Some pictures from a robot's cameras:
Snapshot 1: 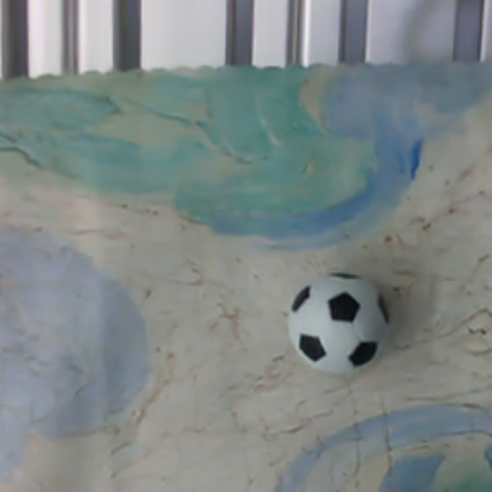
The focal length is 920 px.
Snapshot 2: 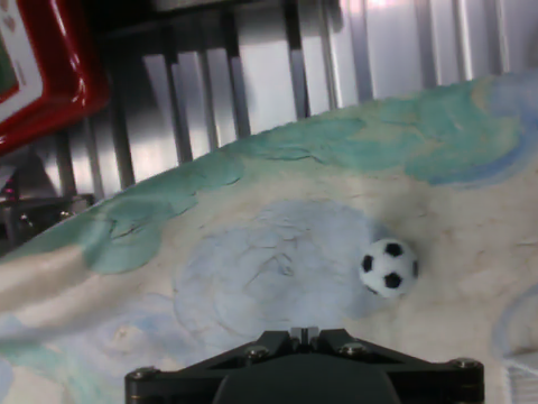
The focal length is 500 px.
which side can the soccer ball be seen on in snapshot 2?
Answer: right
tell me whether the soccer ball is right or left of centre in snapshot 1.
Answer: right
